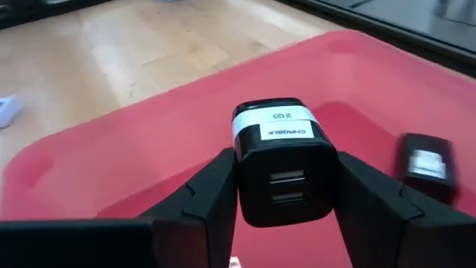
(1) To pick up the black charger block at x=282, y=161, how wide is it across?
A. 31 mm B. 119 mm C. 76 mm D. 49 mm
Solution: A
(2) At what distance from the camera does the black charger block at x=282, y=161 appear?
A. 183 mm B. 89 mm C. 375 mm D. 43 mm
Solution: B
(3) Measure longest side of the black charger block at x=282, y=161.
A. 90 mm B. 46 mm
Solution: B
